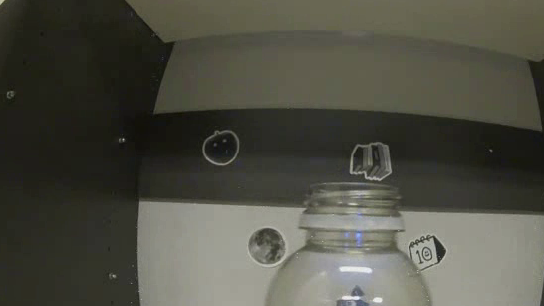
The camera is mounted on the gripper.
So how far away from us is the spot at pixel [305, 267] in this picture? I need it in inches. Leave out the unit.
3.7
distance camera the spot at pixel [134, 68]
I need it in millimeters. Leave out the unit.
311
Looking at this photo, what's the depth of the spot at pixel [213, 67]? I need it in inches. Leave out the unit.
13.9
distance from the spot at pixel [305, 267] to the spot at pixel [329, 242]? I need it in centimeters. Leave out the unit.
1.2
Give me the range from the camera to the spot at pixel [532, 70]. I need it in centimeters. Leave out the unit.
29.6
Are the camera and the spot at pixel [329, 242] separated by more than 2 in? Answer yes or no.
yes
